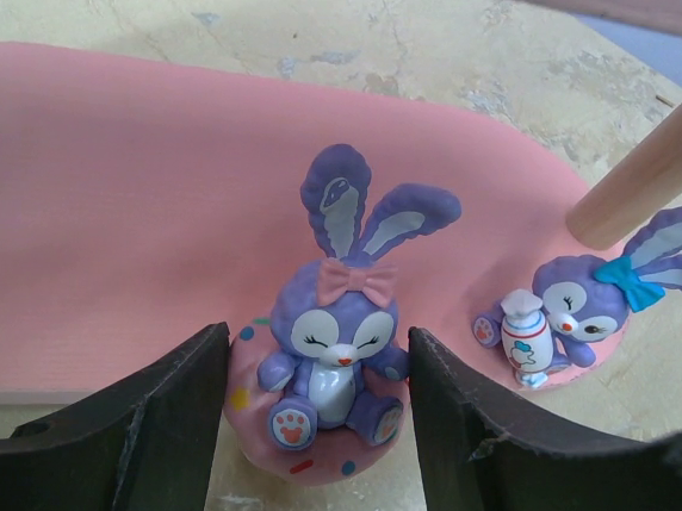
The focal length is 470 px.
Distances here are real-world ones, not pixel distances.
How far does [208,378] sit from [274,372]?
0.058 ft

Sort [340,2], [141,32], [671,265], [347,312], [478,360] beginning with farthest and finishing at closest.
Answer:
[340,2]
[141,32]
[478,360]
[671,265]
[347,312]

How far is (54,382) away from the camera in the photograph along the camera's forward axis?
154mm

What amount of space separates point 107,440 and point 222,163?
16.8 centimetres

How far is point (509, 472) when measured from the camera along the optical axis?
0.206ft

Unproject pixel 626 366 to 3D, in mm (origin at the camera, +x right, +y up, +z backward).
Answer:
(156, -60, -249)

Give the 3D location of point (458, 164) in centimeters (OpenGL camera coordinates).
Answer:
(6.6, 5.1, -26.0)

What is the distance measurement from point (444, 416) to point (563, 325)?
92 mm

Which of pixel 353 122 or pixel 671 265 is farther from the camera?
pixel 353 122

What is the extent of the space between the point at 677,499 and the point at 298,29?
36.7 centimetres

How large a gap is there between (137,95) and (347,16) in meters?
0.208

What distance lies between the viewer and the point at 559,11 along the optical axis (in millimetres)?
471

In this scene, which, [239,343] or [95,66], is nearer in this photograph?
[239,343]

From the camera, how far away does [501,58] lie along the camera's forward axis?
0.393m

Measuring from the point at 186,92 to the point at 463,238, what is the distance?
0.160m

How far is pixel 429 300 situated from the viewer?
0.678 ft

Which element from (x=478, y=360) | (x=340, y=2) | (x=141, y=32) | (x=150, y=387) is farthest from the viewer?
(x=340, y=2)

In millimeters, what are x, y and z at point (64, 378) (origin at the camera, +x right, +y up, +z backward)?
(-93, -41, -156)

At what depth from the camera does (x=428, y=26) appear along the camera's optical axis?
393 millimetres

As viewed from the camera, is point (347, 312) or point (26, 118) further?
point (26, 118)

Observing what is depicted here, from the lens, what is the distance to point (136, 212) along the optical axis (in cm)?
19.6

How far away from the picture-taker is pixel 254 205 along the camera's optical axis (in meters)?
0.212

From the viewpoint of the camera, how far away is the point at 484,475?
0.241 ft
